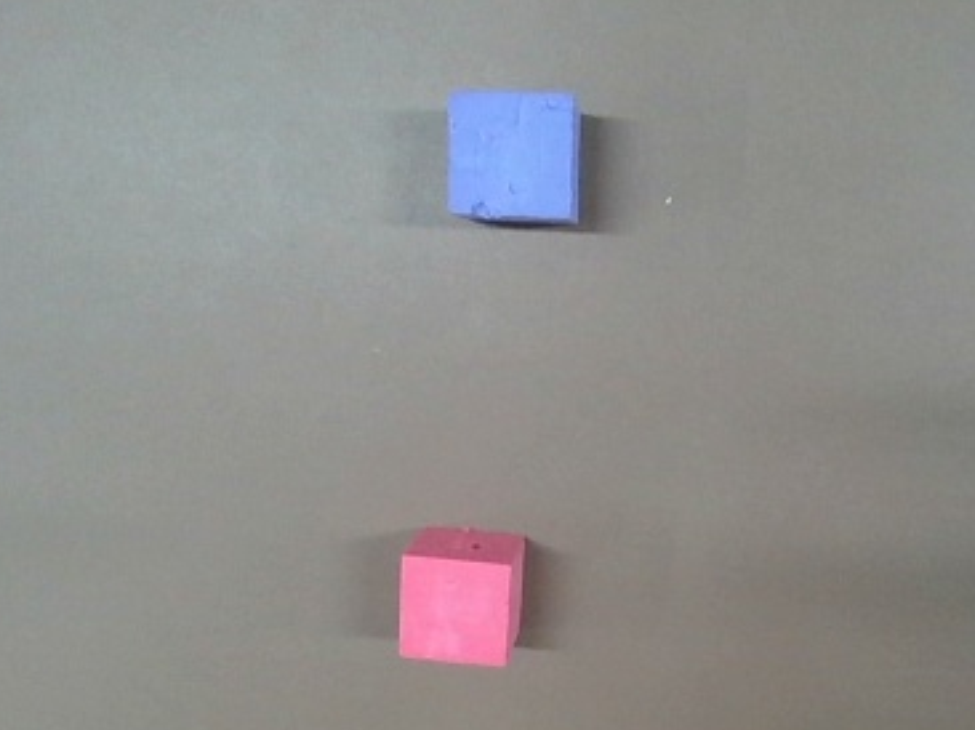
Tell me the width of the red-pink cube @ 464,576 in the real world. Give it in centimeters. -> 6.7 cm.
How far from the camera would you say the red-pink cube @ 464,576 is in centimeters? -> 56.0 cm.
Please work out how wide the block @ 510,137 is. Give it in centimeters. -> 6.4 cm.
